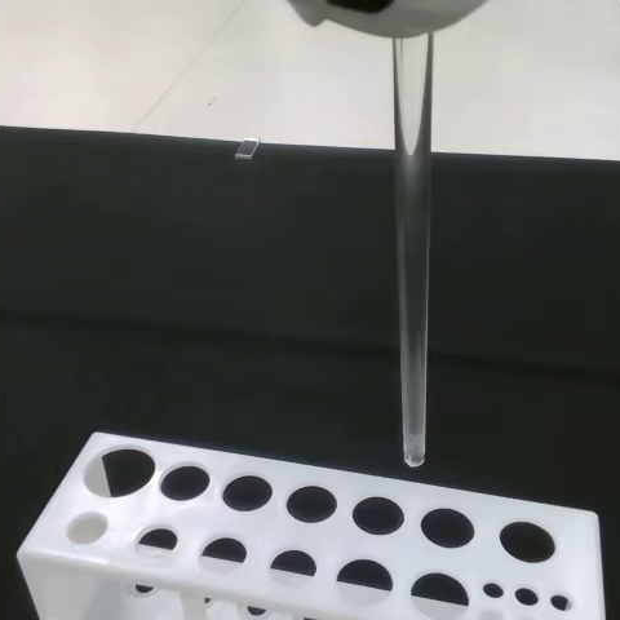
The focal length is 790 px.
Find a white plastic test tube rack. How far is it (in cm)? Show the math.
Pixel: (154, 530)
Edges: (34, 527), (598, 527)
Size in the image = 598 − 34 = 564 px
True size ≈ 22.9 cm
Distance from the camera = focal length × true size / size in the image = 790 × 22.9 / 564 = 32.1 cm
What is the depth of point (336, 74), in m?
3.009
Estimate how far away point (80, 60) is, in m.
3.071
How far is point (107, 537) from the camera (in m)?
0.323
